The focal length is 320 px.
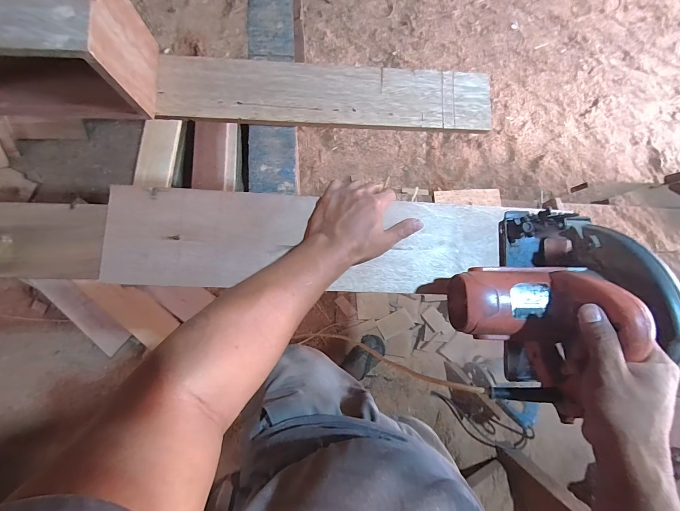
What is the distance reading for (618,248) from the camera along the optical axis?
14.88 inches

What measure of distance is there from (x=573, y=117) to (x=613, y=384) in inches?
58.05

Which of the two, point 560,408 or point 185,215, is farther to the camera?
point 185,215

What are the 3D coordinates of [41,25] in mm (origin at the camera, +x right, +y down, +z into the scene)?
(-315, -241, 334)

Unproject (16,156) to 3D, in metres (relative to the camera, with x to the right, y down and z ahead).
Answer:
(-1.082, -0.329, 1.061)

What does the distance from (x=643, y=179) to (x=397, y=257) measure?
152.0 centimetres

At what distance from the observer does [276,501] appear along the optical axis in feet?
0.803

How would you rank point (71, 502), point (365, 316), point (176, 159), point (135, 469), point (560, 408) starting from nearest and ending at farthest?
1. point (71, 502)
2. point (135, 469)
3. point (560, 408)
4. point (176, 159)
5. point (365, 316)

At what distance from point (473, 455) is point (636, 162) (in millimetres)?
1390

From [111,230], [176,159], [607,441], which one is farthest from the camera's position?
[176,159]

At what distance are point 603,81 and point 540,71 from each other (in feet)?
0.912

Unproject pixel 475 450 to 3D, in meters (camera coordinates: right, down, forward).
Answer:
(0.485, 0.694, 1.132)

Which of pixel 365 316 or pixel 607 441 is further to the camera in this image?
pixel 365 316

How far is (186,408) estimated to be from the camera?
0.211 m

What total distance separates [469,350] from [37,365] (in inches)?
59.08

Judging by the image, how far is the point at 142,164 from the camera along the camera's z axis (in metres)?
1.001

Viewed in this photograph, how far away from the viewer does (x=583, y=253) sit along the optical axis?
42.2 centimetres

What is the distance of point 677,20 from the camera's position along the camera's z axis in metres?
1.432

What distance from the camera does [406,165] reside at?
4.170 ft

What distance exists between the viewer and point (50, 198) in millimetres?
1122

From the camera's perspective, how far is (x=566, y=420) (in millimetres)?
366

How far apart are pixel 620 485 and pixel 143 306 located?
50.38 inches
